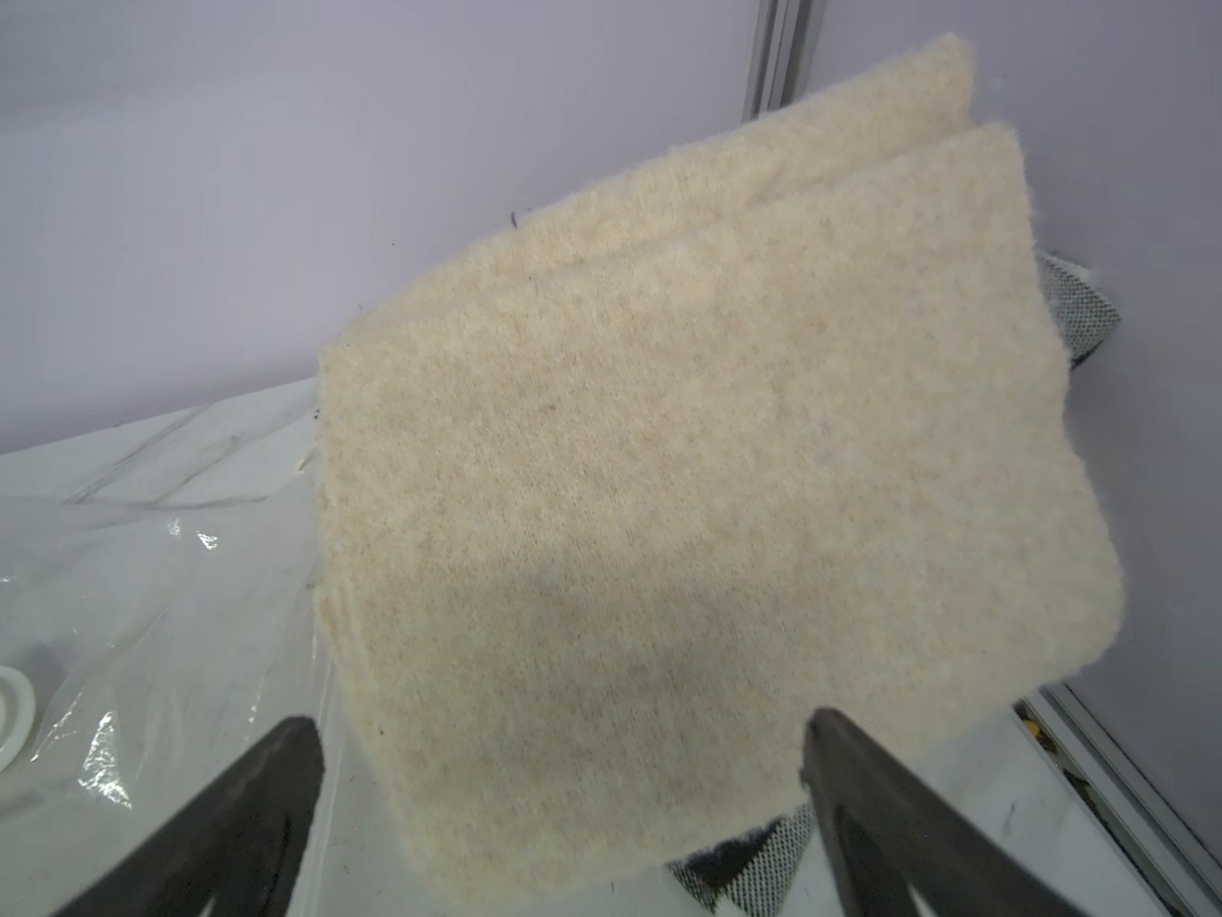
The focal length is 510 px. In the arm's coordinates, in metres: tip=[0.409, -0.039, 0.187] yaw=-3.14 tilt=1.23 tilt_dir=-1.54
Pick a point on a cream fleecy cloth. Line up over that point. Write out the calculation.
Cream fleecy cloth: pixel (703, 494)
Going straight down, the gripper lands at: (581, 845)
Error right in the picture: about 0.047 m
Error up in the picture: about 0.084 m
Picture right, in the arm's axes = (cos(yaw), sin(yaw)) = (cos(-3.14), sin(-3.14)) = (-1.000, -0.002)
Picture up, in the arm's axes = (-sin(yaw), cos(yaw)) = (0.002, -1.000)
Move = error right * picture right + error up * picture up = 0.047 * (-1.000, -0.002) + 0.084 * (0.002, -1.000) = (-0.047, -0.084) m
Target = tip + move = (0.409, -0.039) + (-0.047, -0.084) = (0.362, -0.123) m
Distance to move = sqrt((-0.047)^2 + (-0.084)^2) = 0.096 m
Lined up to begin with (within 0.02 m)? 0.096 >= 0.02, so no
